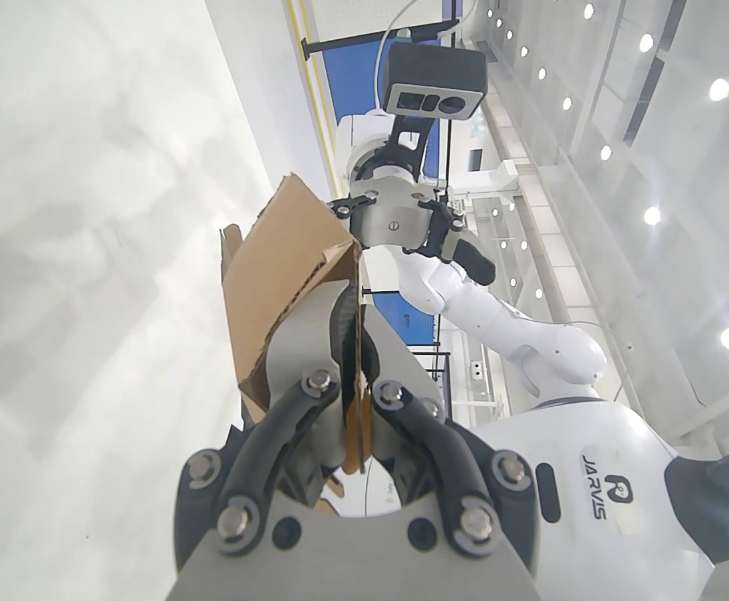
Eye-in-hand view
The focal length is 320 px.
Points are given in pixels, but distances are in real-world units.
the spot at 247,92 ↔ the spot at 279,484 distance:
215 centimetres
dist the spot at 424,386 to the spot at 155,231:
36 centimetres
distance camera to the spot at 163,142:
35 centimetres
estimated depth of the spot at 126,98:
30 centimetres
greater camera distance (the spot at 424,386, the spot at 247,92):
the spot at 247,92
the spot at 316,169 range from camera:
285 centimetres
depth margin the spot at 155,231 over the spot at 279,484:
27 centimetres
